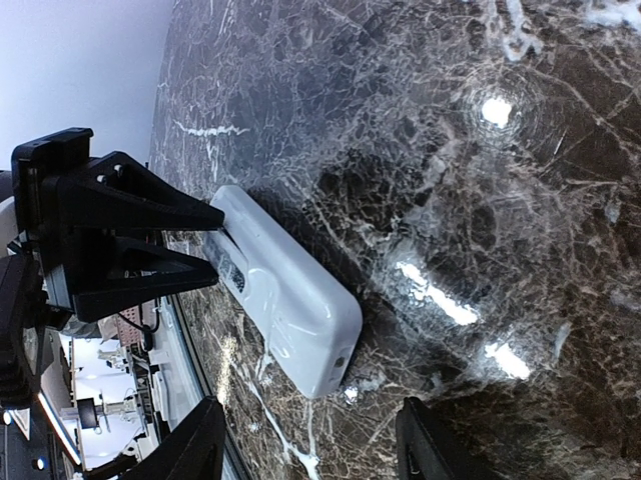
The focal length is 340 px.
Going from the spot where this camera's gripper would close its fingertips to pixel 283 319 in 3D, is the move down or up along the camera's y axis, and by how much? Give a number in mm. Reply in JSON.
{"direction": "up", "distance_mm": 22}

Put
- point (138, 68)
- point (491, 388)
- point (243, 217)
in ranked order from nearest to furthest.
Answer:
point (491, 388) < point (243, 217) < point (138, 68)

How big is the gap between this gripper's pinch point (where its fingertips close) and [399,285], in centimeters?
4.8

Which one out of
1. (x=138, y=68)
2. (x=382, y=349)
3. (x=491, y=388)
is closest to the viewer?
(x=491, y=388)

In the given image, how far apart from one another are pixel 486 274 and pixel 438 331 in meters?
0.023

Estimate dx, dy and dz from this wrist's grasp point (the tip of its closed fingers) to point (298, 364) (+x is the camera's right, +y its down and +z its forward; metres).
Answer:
(-0.005, -0.005, 0.030)

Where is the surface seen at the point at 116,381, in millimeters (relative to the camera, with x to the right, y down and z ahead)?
(-2115, 1533, 3115)

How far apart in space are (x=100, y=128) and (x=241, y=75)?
1.930ft

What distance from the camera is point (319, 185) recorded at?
5.49 inches

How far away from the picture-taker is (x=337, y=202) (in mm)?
131

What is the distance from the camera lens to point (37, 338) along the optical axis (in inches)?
3.90

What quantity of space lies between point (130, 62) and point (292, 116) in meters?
0.623

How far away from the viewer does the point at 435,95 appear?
0.089 m

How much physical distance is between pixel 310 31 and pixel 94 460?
12.650 ft

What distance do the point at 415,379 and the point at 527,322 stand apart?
0.143ft

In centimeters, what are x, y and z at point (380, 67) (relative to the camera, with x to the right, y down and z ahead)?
(2.4, -5.9, 10.6)

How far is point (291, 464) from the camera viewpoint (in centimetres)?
17.5

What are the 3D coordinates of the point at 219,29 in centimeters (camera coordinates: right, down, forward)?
(-8.0, -18.5, 25.5)

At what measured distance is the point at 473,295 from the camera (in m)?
0.083

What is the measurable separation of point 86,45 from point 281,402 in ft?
2.375

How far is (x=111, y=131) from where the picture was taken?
2.078 feet

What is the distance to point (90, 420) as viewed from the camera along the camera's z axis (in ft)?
8.359

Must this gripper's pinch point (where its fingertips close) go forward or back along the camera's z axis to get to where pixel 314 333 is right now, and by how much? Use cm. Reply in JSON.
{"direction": "forward", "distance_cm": 2.1}

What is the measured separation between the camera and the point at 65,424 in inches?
95.72

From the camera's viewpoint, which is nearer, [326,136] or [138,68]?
[326,136]

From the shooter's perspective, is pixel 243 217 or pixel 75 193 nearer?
pixel 75 193
